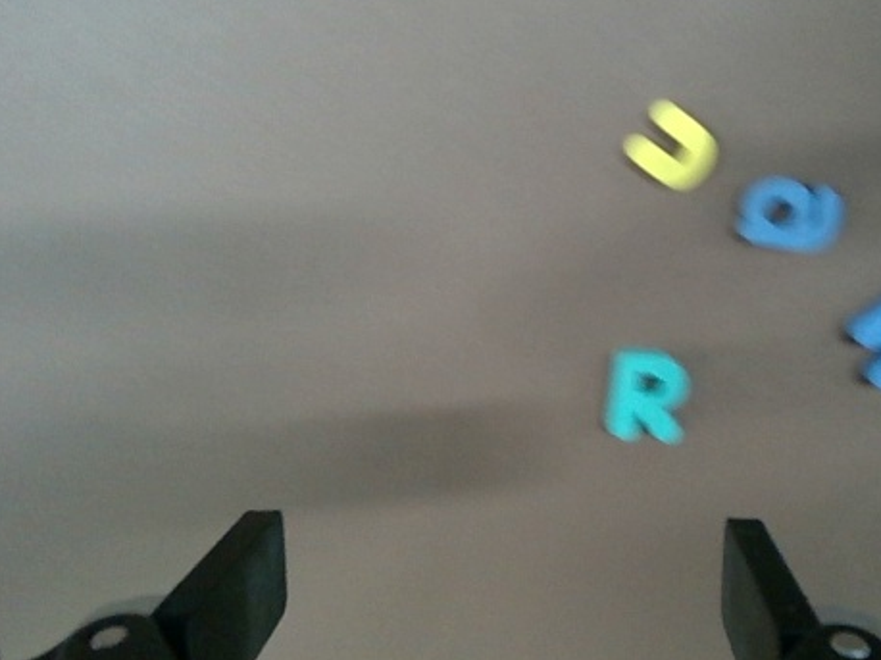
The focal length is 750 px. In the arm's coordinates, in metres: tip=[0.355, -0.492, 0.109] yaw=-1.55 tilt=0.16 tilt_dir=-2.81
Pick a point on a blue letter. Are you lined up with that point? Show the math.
Blue letter: pixel (651, 383)
Going straight down, the gripper lands at: (508, 363)
Offset right in the image ~ 0.054 m
Offset up in the image ~ -0.009 m
Image right, in the arm's axes = (cos(yaw), sin(yaw)) = (cos(-1.55), sin(-1.55)) = (0.021, -1.000)
Image up, in the arm's axes = (-sin(yaw), cos(yaw)) = (1.000, 0.021)
Move = offset right * image right + offset up * image up = 0.054 * (0.021, -1.000) + (-0.009) * (1.000, 0.021) = (-0.008, -0.054) m
Target = tip + move = (0.355, -0.492) + (-0.008, -0.054) = (0.347, -0.546) m
Distance to move = sqrt((-0.008)**2 + (-0.054)**2) = 0.055 m
Lined up (within 0.02 m)? 0.055 >= 0.02, so no
